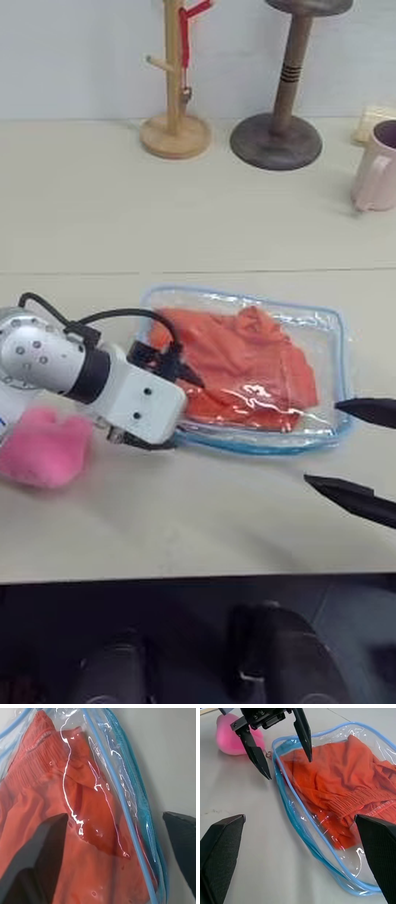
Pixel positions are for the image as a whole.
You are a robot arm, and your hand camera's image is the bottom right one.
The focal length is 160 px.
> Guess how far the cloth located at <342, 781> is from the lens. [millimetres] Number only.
244
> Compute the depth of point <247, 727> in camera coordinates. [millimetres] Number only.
215
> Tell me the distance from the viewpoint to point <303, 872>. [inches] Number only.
7.5
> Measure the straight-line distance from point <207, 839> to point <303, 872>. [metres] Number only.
0.150
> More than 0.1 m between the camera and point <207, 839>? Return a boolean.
False
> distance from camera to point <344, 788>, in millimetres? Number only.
238
